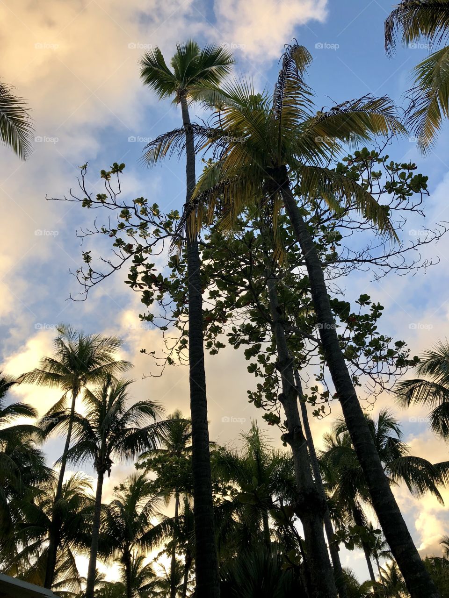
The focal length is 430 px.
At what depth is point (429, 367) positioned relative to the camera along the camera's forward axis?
19547 millimetres

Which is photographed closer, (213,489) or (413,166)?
(413,166)

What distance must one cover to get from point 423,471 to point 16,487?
17.6m

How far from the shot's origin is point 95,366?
22828 millimetres

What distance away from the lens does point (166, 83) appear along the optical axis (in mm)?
13500

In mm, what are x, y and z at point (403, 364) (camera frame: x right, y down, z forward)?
(3082, 1121, 7426)

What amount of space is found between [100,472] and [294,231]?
14.4 m

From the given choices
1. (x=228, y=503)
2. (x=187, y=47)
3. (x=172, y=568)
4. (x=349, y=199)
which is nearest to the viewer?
(x=349, y=199)

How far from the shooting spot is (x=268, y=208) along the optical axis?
341 inches

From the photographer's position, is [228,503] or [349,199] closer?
[349,199]

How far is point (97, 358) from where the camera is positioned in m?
22.9

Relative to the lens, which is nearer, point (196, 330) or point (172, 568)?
point (196, 330)

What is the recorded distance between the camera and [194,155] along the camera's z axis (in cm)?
1081

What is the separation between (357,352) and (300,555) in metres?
3.45

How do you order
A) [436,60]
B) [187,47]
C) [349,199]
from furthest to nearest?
[187,47]
[436,60]
[349,199]

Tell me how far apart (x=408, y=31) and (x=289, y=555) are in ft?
35.5

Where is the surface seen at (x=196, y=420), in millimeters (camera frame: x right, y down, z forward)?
(-459, 2004, 7137)

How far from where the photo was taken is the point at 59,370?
73.2 ft

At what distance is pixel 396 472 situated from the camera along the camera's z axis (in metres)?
20.0

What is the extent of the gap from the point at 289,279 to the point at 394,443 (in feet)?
57.2

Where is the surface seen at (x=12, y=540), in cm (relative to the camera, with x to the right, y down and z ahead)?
(-946, 1081, 1931)

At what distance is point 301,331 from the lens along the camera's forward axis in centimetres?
706

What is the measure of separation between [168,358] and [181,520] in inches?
577
